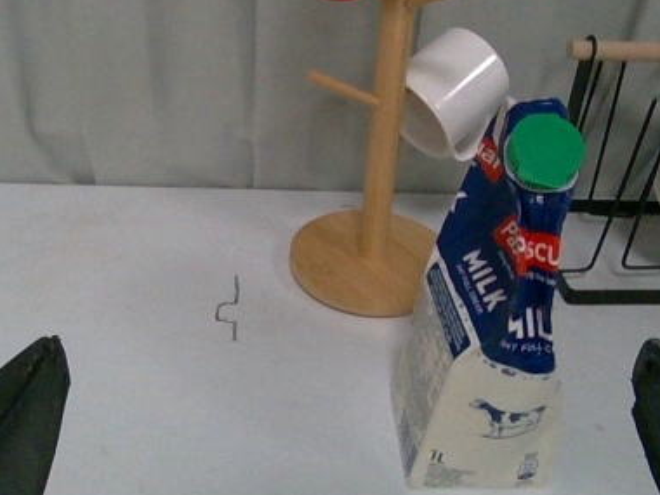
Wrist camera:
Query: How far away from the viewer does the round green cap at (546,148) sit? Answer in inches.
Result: 11.0 inches
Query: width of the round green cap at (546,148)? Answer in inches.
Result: 1.2 inches
